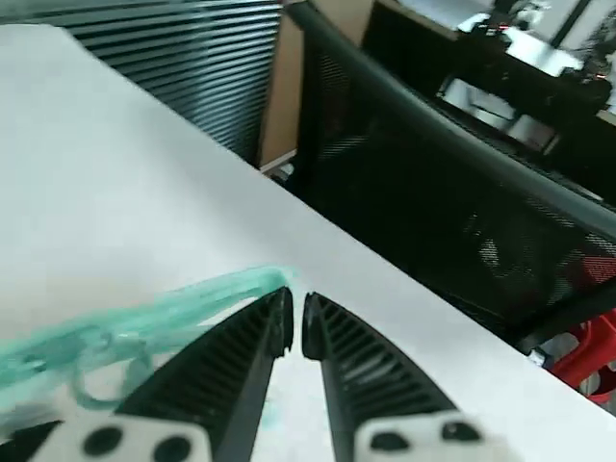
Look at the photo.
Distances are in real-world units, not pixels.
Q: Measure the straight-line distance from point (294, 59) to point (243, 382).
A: ~120.2cm
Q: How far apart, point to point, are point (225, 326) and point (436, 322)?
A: ~39.8cm
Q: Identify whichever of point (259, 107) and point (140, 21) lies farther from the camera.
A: point (259, 107)
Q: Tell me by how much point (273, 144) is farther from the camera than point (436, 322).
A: ~89.5cm
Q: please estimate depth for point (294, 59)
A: ~118.5cm
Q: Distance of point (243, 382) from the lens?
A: ~9.4cm
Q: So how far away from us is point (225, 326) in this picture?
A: ~11.5cm
